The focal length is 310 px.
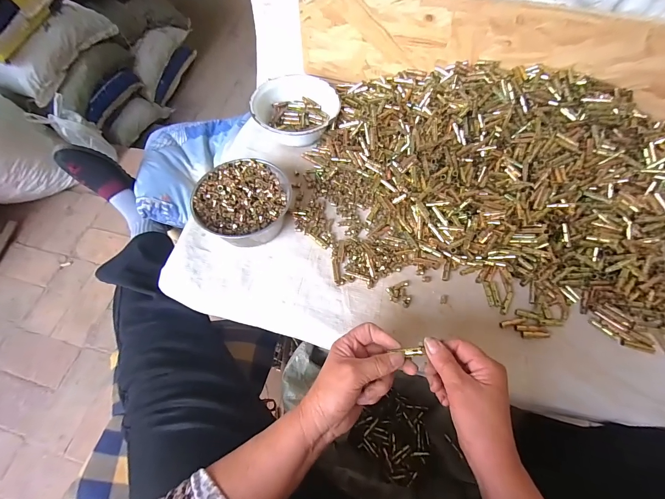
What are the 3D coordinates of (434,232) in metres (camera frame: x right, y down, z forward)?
(0.172, -0.029, 0.529)

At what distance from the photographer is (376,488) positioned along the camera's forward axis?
0.468 m

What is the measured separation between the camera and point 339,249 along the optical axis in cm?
52.8

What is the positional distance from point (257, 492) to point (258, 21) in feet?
2.762

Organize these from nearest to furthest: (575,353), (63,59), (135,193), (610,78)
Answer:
(575,353)
(610,78)
(135,193)
(63,59)

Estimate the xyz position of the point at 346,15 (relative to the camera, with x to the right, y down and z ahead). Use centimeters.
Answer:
(2.8, -45.0, 60.1)

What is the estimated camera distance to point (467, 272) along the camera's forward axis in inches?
19.88

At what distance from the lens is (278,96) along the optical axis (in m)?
0.679

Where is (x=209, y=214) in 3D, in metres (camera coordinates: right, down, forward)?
(-0.199, -0.058, 0.506)

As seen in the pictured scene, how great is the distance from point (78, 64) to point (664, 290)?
177.2 cm

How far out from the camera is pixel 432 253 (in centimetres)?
51.2

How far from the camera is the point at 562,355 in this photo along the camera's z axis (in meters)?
0.453

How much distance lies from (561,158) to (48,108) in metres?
1.505

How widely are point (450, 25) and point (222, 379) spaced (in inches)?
28.23

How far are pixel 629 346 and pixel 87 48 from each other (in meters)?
1.784

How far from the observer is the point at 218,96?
1.744m

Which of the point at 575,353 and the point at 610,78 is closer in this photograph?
the point at 575,353

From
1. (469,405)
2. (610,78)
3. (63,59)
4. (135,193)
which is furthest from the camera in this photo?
(63,59)

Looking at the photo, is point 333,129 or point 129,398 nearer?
point 129,398

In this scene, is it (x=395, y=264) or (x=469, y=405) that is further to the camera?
(x=395, y=264)

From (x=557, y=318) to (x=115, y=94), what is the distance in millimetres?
1712

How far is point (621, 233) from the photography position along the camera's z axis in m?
0.488

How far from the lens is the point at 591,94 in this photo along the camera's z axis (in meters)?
0.544
